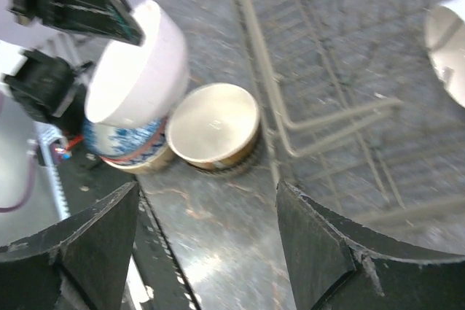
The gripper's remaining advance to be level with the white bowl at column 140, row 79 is 9.4 cm.
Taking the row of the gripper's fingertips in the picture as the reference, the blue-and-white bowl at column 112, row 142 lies above it.
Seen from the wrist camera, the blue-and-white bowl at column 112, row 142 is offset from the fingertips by 13.7 cm left.
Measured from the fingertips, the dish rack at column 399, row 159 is 33.0 cm away.
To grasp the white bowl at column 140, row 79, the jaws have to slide left.
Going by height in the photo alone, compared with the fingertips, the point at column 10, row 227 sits lower.
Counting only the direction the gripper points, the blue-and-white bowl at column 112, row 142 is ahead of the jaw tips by 21.1 cm.
